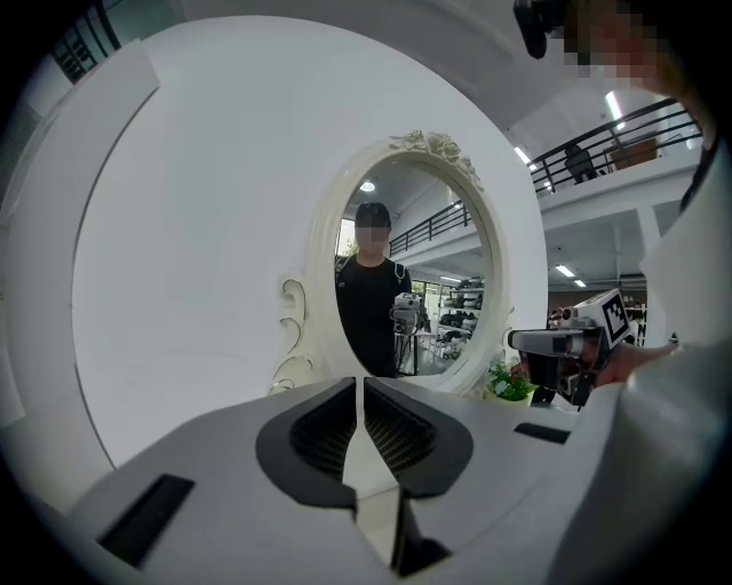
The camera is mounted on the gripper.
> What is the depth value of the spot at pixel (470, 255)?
It's about 17.9 in away.
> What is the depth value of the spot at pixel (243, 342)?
It's about 10.3 in away.
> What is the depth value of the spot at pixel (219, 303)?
It's about 9.9 in away.
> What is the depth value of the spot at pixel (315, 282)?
It's about 10.9 in away.
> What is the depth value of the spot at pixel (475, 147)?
It's about 16.6 in away.
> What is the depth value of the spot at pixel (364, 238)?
It's about 13.5 in away.
